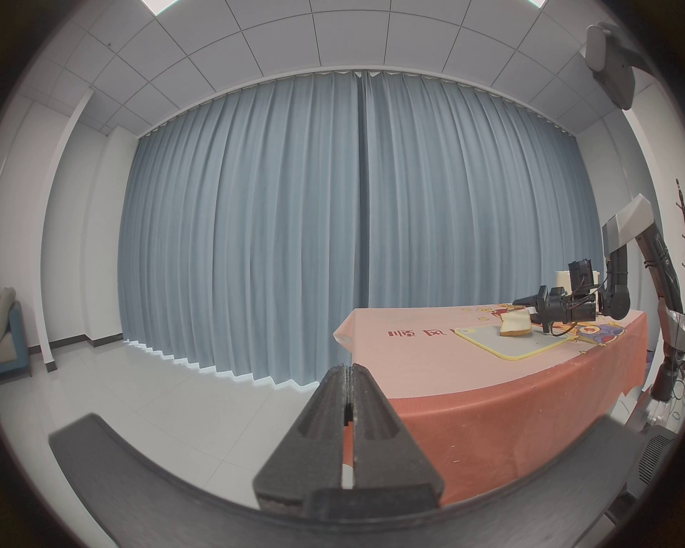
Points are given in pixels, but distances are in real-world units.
(1) Could you work out the distance between the spot at (323, 314) and the spot at (319, 355)? Reply in plain English.
Solution: Straight-line distance, the spot at (323, 314) to the spot at (319, 355): 0.32 metres.
(2) Estimate depth: the spot at (319, 355). Reply in plain English.
Solution: Measured from the camera, the spot at (319, 355) is 1.27 metres away.
(3) I'd like to know the distance between the spot at (467, 168) and the spot at (251, 228). Reply in plain English.
Solution: Straight-line distance, the spot at (467, 168) to the spot at (251, 228): 1.73 metres.
(4) Depth of the spot at (323, 314) from the viewer? Reply in plain English.
Solution: Measured from the camera, the spot at (323, 314) is 1.24 metres away.
(5) Guess how far the spot at (467, 168) is from the lens. Reply in plain English.
Solution: In camera coordinates, the spot at (467, 168) has a depth of 1.16 metres.
(6) Which is nearer to us in this shot, the spot at (308, 415) or the spot at (481, 157)? Reply in plain English.
Solution: Out of the spot at (308, 415) and the spot at (481, 157), closest to the camera is the spot at (308, 415).
(7) Checking: how far is the spot at (251, 228) from my camera right now? Reply in plain English.
Solution: The spot at (251, 228) has a depth from the camera of 1.27 metres.
